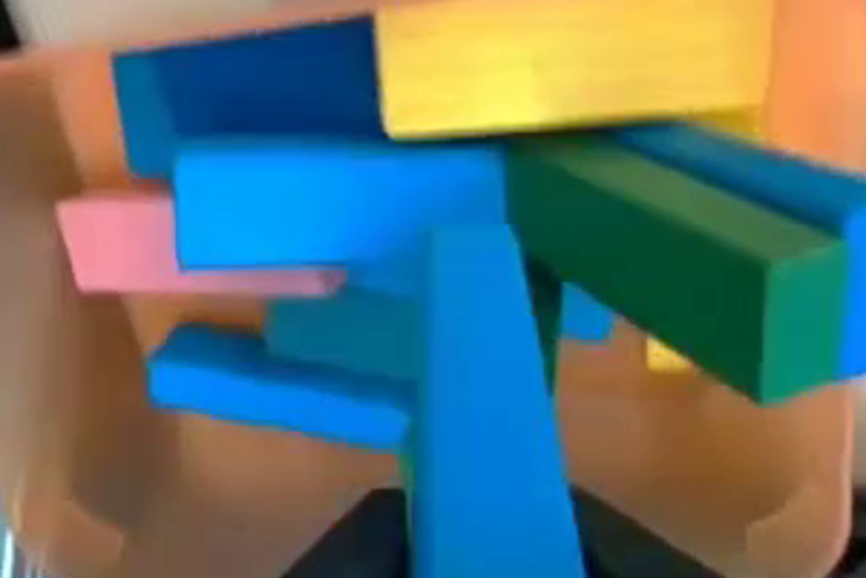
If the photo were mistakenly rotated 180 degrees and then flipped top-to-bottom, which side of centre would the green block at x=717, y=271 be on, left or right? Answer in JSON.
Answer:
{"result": "left"}
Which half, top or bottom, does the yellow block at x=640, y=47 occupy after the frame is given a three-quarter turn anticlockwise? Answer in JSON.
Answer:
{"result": "bottom"}
